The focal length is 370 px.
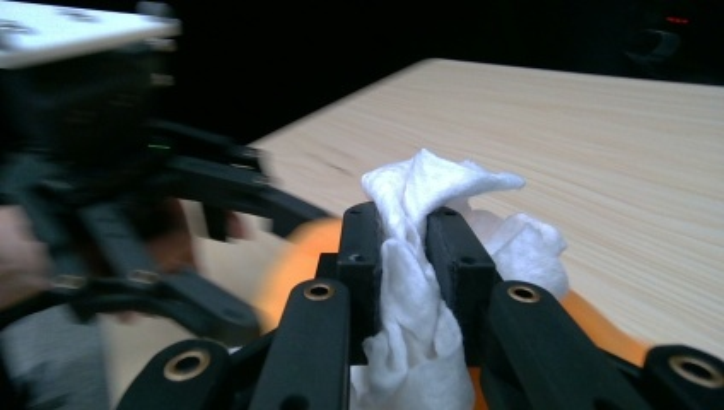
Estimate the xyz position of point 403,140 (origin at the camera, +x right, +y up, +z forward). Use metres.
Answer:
(0.051, 0.076, 0.445)

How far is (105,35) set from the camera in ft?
0.47

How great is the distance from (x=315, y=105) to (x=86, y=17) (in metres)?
0.65

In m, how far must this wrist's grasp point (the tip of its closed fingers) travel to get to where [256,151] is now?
0.10

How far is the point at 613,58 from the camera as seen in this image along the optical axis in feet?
4.69

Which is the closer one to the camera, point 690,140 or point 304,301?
point 304,301

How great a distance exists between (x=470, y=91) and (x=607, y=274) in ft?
1.15

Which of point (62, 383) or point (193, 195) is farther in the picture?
point (62, 383)

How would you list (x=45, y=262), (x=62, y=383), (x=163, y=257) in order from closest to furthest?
(x=45, y=262) < (x=163, y=257) < (x=62, y=383)

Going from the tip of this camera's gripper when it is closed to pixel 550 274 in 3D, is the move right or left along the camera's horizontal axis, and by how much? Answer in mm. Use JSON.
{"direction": "right", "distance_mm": 37}

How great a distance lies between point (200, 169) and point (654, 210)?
0.998 ft

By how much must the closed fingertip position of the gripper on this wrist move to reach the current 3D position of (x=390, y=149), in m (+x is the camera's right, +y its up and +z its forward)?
(0.025, 0.071, 0.322)

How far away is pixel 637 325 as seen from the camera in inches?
8.03

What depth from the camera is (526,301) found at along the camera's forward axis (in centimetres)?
6.4

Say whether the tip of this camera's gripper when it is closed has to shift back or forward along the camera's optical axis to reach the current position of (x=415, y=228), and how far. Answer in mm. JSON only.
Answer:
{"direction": "back", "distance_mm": 17}

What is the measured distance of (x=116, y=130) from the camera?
0.539 ft

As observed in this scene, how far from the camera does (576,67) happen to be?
4.857ft

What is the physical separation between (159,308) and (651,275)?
26.7 centimetres

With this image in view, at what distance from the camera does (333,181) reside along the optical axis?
0.40 metres

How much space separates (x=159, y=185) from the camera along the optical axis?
0.563 feet

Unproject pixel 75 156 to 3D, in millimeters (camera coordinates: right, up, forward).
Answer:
(-119, 20, 154)

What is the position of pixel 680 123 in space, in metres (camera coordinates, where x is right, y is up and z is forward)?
(0.300, 0.076, 0.346)

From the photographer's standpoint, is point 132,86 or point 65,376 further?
point 65,376

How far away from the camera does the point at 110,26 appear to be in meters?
0.15

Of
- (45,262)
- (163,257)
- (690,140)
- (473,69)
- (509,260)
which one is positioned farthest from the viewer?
(473,69)

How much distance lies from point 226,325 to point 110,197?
8.8 centimetres

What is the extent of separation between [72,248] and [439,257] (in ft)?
0.44
